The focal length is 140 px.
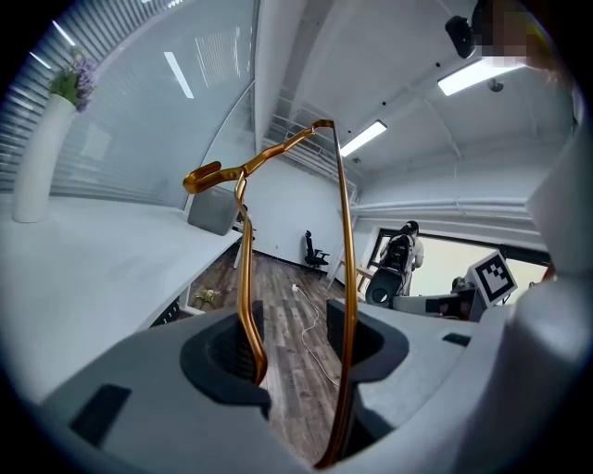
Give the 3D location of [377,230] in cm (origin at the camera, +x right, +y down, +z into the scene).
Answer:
(211.0, -5.8, 329.3)

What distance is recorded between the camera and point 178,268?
241mm

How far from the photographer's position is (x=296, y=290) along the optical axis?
7.611 ft

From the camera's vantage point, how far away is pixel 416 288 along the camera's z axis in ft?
6.596

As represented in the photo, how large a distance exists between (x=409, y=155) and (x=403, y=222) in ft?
4.895

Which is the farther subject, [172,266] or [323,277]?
[323,277]

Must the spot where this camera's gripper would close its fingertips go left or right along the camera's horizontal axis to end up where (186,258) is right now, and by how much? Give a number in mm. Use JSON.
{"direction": "left", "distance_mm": 284}

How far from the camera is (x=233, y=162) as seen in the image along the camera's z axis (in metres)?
1.873

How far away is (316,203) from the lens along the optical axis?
402.3 centimetres

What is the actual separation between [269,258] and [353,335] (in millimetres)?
3728

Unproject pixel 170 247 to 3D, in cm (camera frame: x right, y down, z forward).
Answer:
(-34.3, 4.0, 30.5)

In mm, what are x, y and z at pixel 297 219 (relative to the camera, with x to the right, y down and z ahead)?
(64, -378, 3899)

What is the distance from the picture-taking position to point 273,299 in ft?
5.805

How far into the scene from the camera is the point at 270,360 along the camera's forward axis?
0.828 meters

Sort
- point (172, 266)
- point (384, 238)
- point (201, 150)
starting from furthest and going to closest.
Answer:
1. point (384, 238)
2. point (201, 150)
3. point (172, 266)

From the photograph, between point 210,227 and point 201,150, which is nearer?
point 210,227

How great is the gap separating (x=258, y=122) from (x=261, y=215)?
2.150m

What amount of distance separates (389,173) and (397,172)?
215mm

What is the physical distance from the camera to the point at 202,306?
3.554 feet

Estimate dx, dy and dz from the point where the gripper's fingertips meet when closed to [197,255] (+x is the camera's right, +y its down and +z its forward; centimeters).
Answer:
(-28.7, 1.2, 23.9)

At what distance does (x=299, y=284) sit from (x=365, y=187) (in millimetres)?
3349

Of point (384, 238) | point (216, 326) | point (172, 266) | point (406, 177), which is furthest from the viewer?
point (384, 238)

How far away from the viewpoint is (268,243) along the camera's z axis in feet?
12.175

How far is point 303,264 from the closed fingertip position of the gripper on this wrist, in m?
4.032

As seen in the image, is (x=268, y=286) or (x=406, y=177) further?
(x=406, y=177)

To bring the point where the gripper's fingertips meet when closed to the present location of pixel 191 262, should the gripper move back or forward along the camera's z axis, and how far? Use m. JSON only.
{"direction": "forward", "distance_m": 0.185}

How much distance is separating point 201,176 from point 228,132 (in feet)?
5.604
